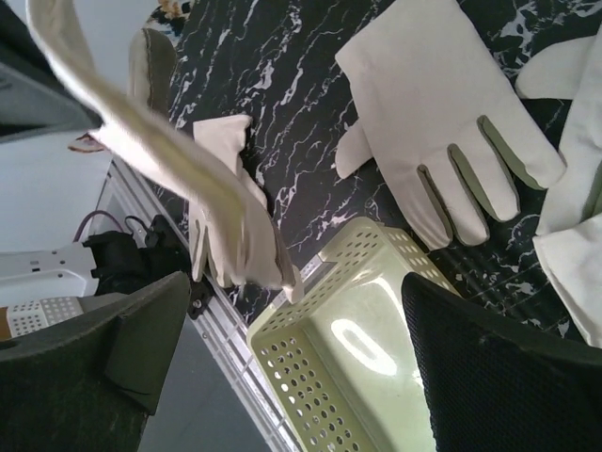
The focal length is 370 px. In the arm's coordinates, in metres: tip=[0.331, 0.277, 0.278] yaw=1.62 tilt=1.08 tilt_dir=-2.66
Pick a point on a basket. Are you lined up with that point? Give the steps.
Basket: at (333, 352)
Spot straight below the gripper: (465, 265)
Gap right in the picture ~ -0.151 m
Gap up in the picture ~ -0.107 m
Picture right, in the arm's axes = (cos(yaw), sin(yaw)) = (cos(1.62), sin(1.62)) = (-0.049, 0.999)
Picture up, in the arm's axes = (-sin(yaw), cos(yaw)) = (-0.999, -0.049)
Move = gap right * picture right + gap up * picture up = -0.151 * (-0.049, 0.999) + (-0.107) * (-0.999, -0.049) = (0.114, -0.146) m
Target = tip + move = (0.331, 0.277) + (0.114, -0.146) = (0.445, 0.131) m
Distance to move = sqrt(0.114**2 + (-0.146)**2) = 0.185 m
Lined up (within 0.02 m)? 0.185 >= 0.02, so no
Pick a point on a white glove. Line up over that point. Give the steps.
White glove: at (420, 71)
Spot straight below the gripper: (465, 265)
Gap right in the picture ~ -0.032 m
Gap up in the picture ~ 0.194 m
Picture right, in the arm's axes = (cos(yaw), sin(yaw)) = (cos(1.62), sin(1.62)) = (-0.049, 0.999)
Picture up, in the arm's axes = (-sin(yaw), cos(yaw)) = (-0.999, -0.049)
Move = gap right * picture right + gap up * picture up = -0.032 * (-0.049, 0.999) + 0.194 * (-0.999, -0.049) = (-0.192, -0.041) m
Target = tip + move = (0.331, 0.277) + (-0.192, -0.041) = (0.139, 0.236) m
Distance to move = sqrt((-0.192)**2 + (-0.041)**2) = 0.196 m
Lined up to begin with (within 0.02 m)? 0.196 >= 0.02, so no
